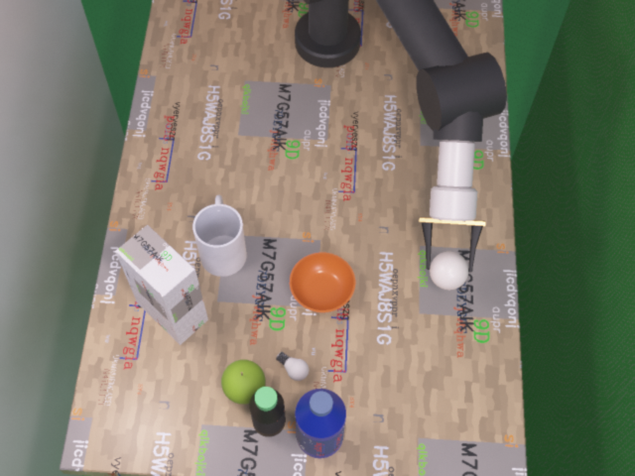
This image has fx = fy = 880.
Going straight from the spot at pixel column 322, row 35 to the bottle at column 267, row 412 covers 70 cm.
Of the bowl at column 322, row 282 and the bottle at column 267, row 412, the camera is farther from the bowl.
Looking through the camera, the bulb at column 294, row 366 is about 129 cm away.
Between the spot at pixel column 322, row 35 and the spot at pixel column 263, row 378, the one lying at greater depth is the spot at pixel column 322, row 35.
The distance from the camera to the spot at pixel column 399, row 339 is 135 cm.
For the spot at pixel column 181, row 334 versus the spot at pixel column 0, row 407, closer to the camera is the spot at pixel column 181, row 334.
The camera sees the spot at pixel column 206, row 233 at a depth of 140 cm.
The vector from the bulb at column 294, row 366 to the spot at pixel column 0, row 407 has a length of 59 cm.
